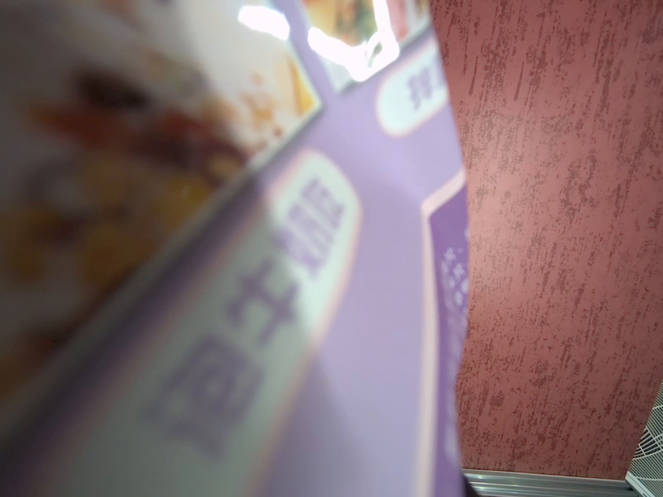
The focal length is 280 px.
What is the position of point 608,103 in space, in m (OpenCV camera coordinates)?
(0.532, -0.260, 0.499)

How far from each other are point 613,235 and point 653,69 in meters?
0.297

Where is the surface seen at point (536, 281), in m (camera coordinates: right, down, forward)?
(0.443, 0.066, 0.576)

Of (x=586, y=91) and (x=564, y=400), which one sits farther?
(x=564, y=400)

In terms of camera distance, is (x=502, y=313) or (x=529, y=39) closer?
(x=529, y=39)

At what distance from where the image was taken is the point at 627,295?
1.885 feet

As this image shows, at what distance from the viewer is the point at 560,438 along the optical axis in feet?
2.160

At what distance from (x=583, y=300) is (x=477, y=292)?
0.235 metres

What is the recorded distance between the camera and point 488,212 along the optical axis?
0.550 meters

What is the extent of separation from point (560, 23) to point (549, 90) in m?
0.106

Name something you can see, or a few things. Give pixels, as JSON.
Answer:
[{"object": "blurred pouch", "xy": [363, 301]}]

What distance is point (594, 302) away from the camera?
0.581 metres

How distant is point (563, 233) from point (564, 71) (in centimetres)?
29.1

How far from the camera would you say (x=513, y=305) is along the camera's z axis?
23.26 inches

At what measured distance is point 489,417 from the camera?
65.5 cm

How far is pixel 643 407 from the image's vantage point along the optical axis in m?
0.631

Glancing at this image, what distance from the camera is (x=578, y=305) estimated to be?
0.584m

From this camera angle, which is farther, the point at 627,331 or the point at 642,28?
the point at 627,331
